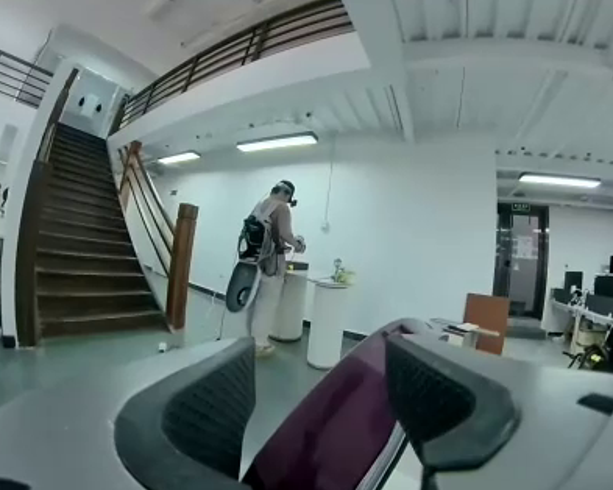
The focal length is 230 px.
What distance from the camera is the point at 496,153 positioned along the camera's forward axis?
2494 mm

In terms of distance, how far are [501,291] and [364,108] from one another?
4244 millimetres

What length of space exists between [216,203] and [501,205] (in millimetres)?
5223

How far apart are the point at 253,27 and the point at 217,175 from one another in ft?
7.766

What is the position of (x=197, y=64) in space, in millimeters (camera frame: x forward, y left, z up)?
(2767, 1667, 2647)

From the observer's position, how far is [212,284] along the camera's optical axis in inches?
146.36

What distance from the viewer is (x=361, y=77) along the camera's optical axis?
1507 millimetres

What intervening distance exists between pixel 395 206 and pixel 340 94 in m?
1.349

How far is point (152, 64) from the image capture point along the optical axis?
4244 millimetres

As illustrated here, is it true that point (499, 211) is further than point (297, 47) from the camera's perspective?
Yes

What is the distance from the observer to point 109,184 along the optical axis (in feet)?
10.167

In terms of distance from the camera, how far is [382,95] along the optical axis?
1.996 meters

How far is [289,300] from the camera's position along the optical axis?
236.0 centimetres

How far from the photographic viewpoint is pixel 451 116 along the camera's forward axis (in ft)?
6.613

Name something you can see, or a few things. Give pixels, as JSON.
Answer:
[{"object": "purple lid", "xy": [329, 454]}]

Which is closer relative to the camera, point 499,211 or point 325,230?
point 325,230

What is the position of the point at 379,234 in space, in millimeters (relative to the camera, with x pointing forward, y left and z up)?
(2576, -828, 110)
